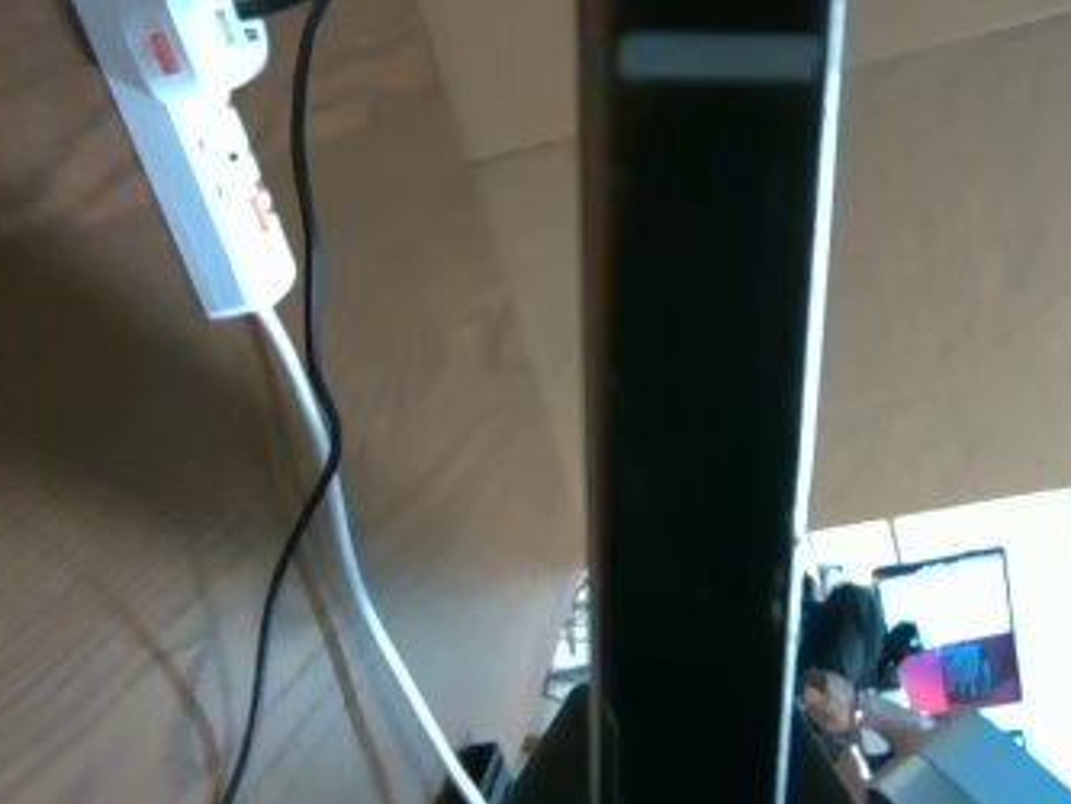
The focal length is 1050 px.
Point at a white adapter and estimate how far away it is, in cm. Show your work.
Position in the image: (178, 49)
Edge pixels: (117, 101), (265, 38)
Apparent span = √((265 − 117)² + (101 − 38)²) = 161 px
Physical span ≈ 7.0 cm
Depth = focal length × physical span / apparent span = 1050 × 7.0 / 161 = 45.7 cm
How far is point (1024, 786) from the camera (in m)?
0.163
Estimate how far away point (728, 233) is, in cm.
5.1
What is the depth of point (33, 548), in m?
0.372
